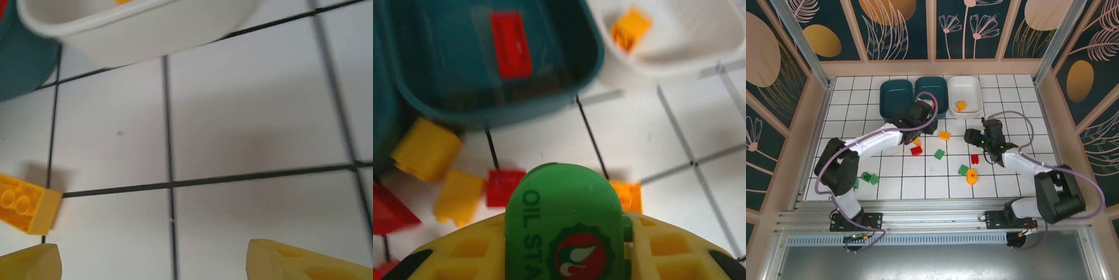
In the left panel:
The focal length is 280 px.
Is the orange brick at 25,203 leftward or rightward of the gripper? Answer: left
After going 4 cm forward, am I still short of the orange brick at 25,203? Answer yes or no. Answer: Yes
